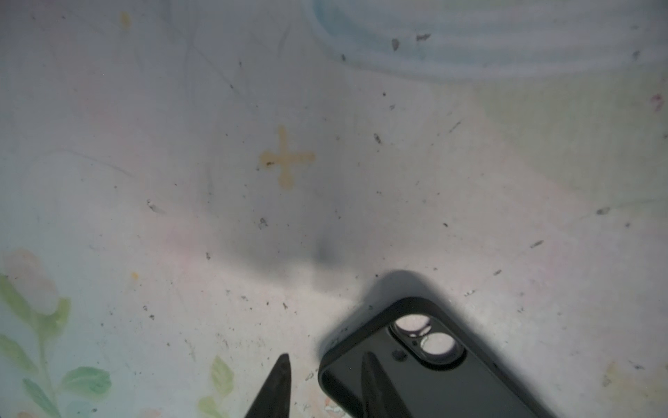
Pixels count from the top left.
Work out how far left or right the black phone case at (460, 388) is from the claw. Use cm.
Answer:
right: 7.1
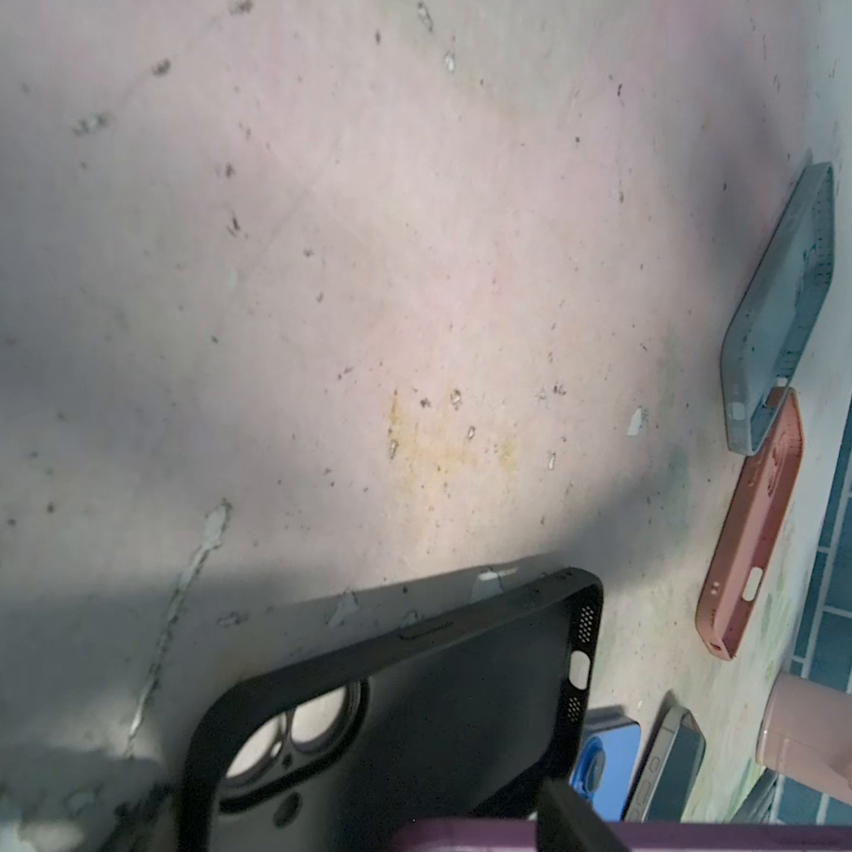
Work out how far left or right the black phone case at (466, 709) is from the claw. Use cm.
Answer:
right: 3.2
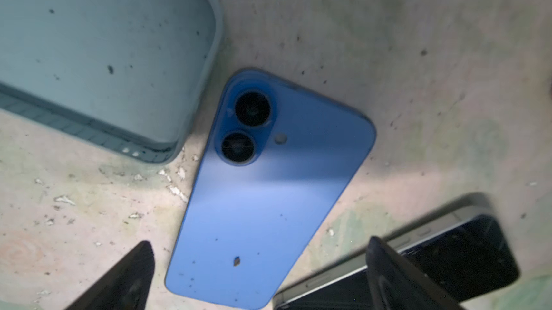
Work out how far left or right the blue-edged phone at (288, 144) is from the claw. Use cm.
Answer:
right: 1.6
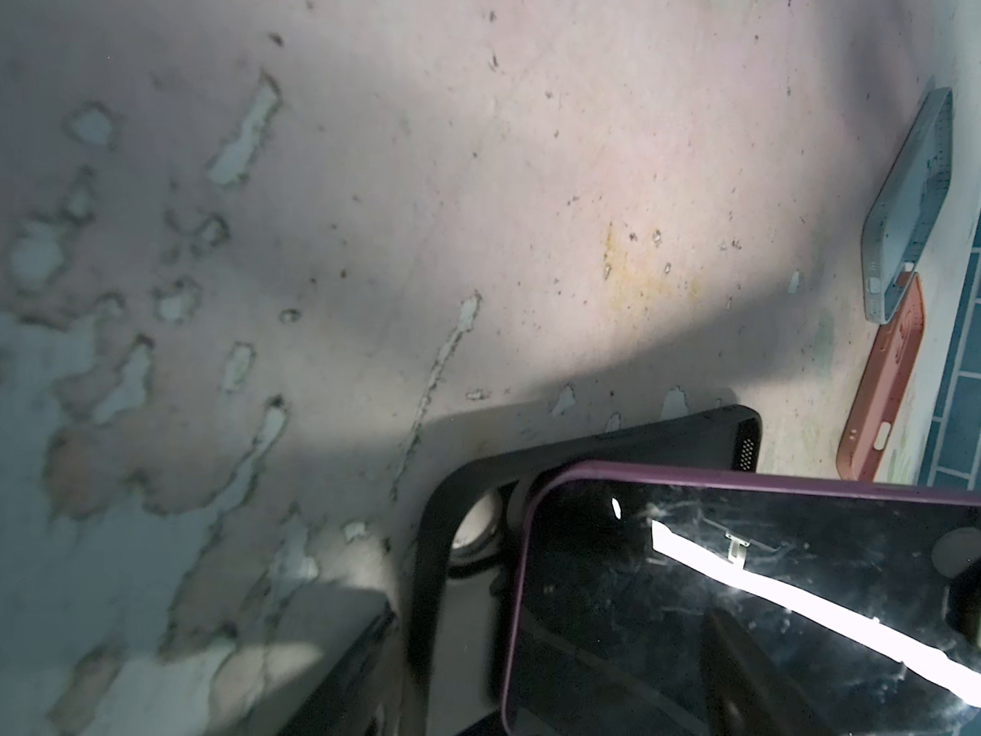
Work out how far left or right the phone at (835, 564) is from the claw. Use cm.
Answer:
right: 7.3
